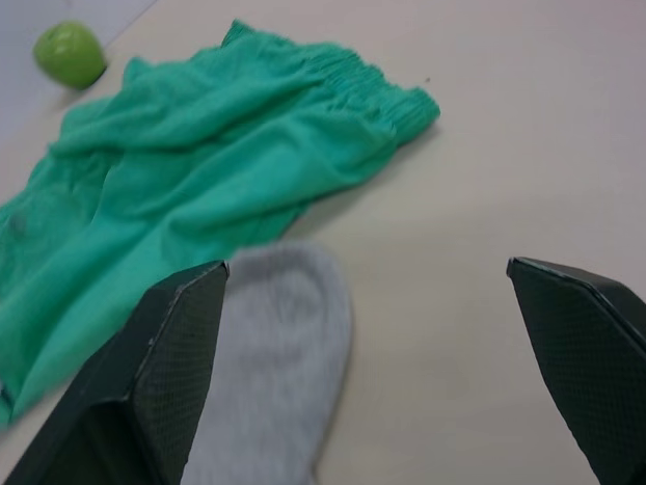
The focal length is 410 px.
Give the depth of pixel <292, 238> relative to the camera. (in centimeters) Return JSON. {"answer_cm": 22.3}
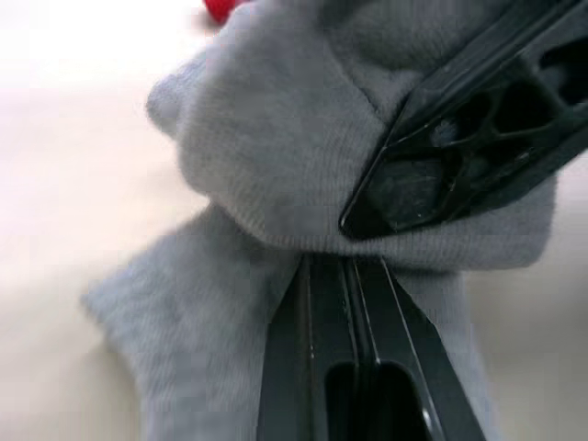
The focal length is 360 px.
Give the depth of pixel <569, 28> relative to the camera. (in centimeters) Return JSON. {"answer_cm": 5.7}
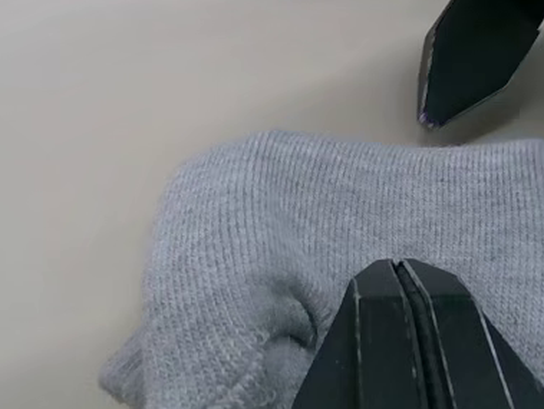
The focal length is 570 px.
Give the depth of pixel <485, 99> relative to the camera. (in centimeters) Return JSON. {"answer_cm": 16.5}
